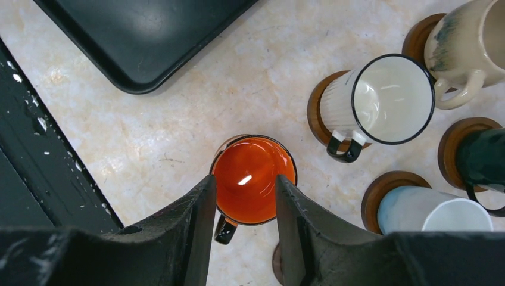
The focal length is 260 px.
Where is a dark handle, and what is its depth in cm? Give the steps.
Position in the image: (227, 226)
Endpoints: (219, 242), (229, 220)
Apparent size = √((229 - 219)² + (242 - 220)²) = 24 px
True size ≈ 2.6 cm
Depth = focal length × true size / apparent size = 260 × 2.6 / 24 = 28.2 cm
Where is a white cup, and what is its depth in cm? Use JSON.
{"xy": [418, 208], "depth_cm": 28.6}
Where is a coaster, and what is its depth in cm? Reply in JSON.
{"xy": [395, 179], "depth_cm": 35.6}
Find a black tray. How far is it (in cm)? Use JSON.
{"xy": [139, 37], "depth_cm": 32.0}
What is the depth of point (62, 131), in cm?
31.8
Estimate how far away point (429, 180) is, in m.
0.374
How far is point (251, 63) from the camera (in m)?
0.337
